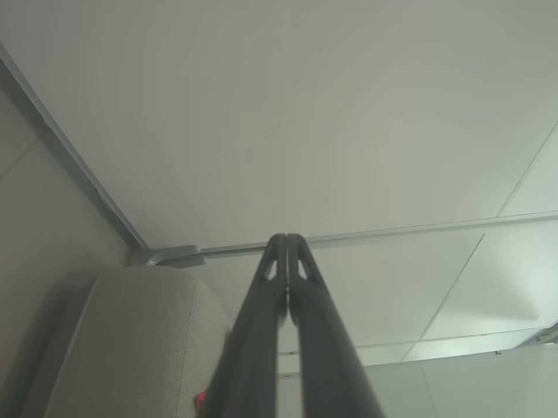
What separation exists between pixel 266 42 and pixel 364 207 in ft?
1.69

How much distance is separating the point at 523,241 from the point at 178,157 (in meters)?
1.06

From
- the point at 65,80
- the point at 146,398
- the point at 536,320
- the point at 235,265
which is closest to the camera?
the point at 146,398

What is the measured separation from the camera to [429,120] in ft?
2.11

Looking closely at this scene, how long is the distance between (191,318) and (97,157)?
0.44 m

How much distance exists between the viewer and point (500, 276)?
99.0cm

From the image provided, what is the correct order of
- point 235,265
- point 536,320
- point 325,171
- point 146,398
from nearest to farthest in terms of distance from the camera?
point 146,398 < point 325,171 < point 235,265 < point 536,320

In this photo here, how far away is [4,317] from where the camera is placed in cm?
53.3

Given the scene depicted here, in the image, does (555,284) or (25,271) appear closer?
(25,271)

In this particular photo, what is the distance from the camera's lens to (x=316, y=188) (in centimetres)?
78.6

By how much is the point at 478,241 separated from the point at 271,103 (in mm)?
784

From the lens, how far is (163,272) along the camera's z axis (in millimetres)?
642

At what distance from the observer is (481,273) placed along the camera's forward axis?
38.22 inches

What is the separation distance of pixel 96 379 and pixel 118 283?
194 millimetres

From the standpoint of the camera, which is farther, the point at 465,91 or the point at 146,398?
the point at 465,91

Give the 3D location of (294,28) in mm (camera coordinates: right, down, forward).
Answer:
(29, -323, 512)

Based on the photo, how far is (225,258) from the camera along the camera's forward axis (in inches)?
38.81

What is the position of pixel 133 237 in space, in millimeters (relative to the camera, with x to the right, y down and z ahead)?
(-457, 91, 913)

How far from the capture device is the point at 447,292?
1095 millimetres

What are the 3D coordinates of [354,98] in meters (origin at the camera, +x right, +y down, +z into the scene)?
(0.163, -0.237, 0.610)

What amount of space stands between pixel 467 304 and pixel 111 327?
129.1cm

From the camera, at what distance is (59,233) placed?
708 millimetres
